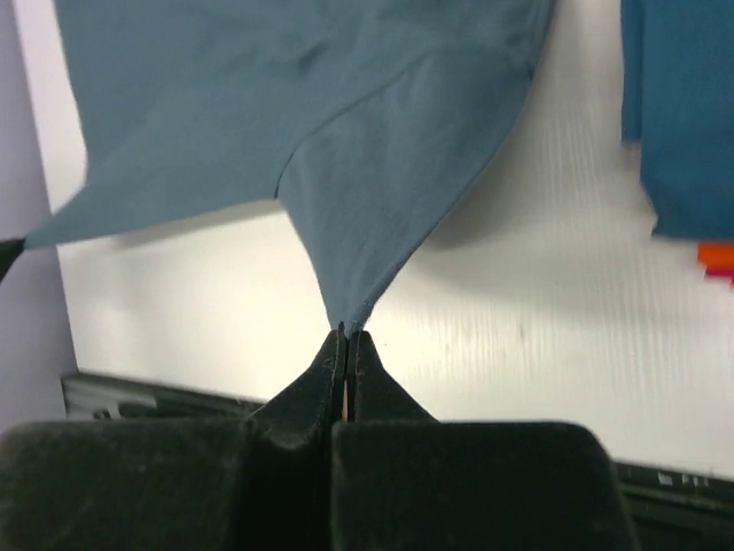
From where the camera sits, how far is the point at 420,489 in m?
0.030

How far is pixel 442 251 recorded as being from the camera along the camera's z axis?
13.78 inches

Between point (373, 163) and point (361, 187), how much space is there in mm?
19

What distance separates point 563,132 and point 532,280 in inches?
3.95

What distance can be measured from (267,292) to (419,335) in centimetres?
17.3

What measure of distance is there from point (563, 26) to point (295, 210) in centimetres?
23.4

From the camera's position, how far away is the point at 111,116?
0.564 meters

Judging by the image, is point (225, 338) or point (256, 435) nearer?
point (256, 435)

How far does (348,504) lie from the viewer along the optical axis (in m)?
0.030

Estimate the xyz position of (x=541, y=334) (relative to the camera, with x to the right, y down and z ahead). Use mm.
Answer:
(122, 40, 318)

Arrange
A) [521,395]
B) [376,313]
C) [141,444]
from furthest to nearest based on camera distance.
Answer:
1. [376,313]
2. [521,395]
3. [141,444]

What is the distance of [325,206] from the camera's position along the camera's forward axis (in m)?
0.349

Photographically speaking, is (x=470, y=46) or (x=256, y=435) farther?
(x=470, y=46)

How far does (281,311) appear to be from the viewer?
17.89 inches

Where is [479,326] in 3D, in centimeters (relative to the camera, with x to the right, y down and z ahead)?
(8.3, 3.7, 34.2)

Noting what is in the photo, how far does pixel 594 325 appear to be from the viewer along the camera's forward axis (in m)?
0.298

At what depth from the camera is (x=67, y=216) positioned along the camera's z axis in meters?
0.528

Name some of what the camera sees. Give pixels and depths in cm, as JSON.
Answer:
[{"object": "teal t-shirt", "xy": [367, 219], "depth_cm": 32.9}]
